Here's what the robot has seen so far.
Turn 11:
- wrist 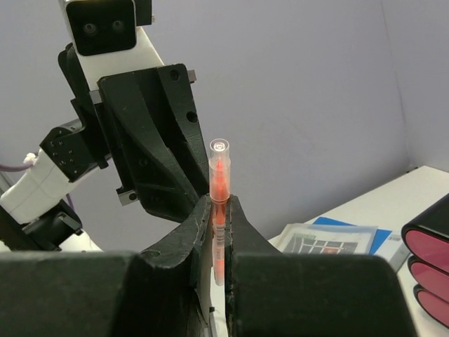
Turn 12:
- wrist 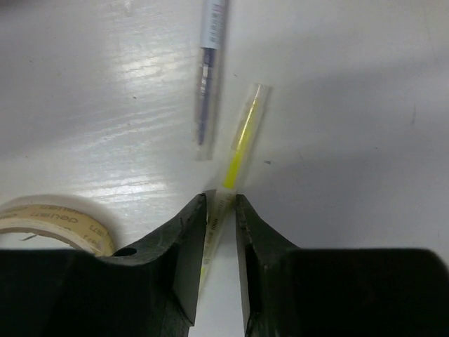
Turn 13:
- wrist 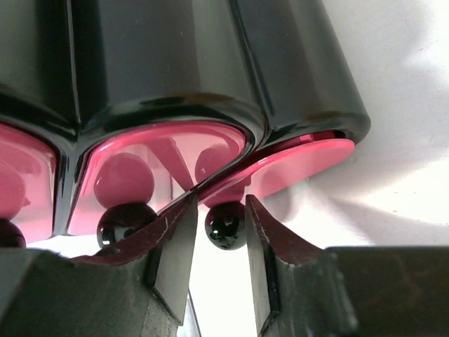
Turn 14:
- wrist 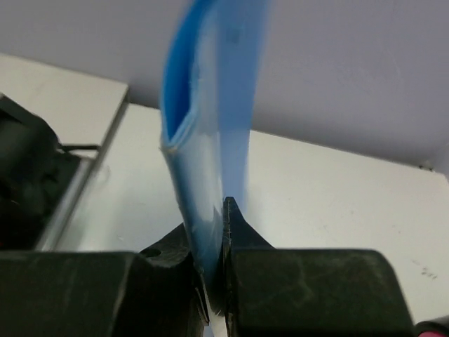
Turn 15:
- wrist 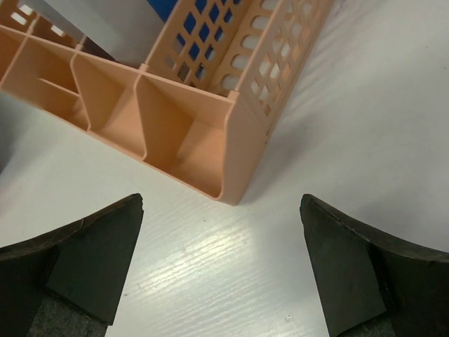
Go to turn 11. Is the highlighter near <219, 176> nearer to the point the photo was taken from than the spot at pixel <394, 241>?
Yes
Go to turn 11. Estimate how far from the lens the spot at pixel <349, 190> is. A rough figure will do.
823 millimeters
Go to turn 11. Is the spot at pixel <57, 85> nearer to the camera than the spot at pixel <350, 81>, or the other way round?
The spot at pixel <57, 85>
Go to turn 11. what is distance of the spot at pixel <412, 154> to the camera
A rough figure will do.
822 millimeters
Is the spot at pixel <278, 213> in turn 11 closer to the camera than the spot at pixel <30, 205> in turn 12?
No
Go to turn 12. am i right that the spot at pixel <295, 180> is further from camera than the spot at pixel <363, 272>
Yes
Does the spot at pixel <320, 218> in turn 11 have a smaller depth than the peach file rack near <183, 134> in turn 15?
No
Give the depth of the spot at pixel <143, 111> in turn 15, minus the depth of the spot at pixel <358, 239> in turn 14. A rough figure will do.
-213 millimeters
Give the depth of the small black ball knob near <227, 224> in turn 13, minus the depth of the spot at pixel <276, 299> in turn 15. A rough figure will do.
-60 millimeters
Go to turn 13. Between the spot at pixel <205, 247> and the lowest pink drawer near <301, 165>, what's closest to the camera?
The lowest pink drawer near <301, 165>
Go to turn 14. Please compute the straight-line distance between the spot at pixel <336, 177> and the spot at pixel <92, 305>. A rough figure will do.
524 millimeters
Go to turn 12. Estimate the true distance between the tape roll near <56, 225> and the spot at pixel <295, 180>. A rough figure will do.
127 millimeters
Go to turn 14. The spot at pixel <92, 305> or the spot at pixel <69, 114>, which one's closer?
The spot at pixel <92, 305>
